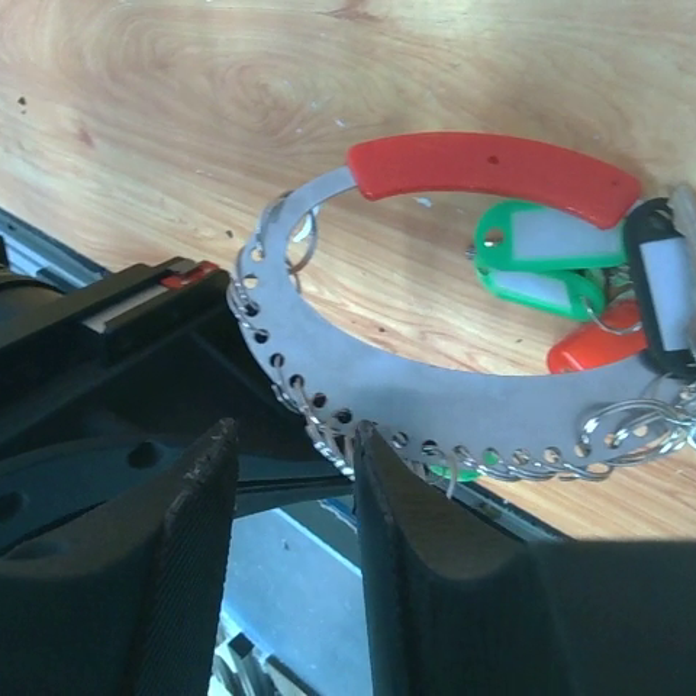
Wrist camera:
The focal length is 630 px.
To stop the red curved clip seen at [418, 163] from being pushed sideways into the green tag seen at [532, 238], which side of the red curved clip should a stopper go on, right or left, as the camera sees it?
right
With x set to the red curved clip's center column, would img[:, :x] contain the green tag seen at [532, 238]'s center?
no
